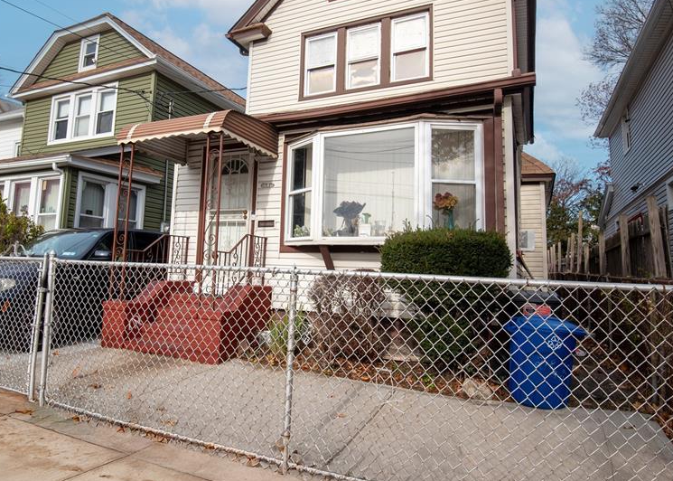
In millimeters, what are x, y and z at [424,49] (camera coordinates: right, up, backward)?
(1586, 3484, -8375)

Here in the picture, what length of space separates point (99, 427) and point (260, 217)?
5.51 meters

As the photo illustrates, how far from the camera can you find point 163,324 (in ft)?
21.2

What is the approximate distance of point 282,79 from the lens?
948 centimetres

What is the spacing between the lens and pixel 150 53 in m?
13.4

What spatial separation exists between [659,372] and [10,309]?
23.6 ft

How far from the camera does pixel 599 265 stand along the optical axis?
45.5ft

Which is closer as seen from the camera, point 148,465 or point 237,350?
point 148,465

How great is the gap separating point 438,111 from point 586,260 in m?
9.50

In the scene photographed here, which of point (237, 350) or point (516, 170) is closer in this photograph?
point (237, 350)

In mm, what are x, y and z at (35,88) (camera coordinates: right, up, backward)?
(-10346, 5243, -15368)

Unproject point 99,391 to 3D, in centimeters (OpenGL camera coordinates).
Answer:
(-242, -153, -471)

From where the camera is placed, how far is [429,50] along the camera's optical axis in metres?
8.25

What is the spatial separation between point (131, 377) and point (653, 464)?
4925 millimetres

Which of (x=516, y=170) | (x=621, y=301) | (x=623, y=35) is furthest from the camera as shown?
(x=623, y=35)

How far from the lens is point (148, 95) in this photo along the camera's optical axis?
536 inches

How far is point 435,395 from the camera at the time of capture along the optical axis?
4611 millimetres

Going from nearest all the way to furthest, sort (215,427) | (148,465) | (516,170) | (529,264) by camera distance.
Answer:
(148,465), (215,427), (516,170), (529,264)

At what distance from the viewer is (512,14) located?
7.84 meters

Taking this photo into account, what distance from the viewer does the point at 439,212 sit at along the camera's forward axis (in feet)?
24.6

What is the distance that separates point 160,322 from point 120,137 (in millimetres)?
3818

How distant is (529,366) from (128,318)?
5.09 metres

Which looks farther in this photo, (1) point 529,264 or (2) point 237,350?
(1) point 529,264
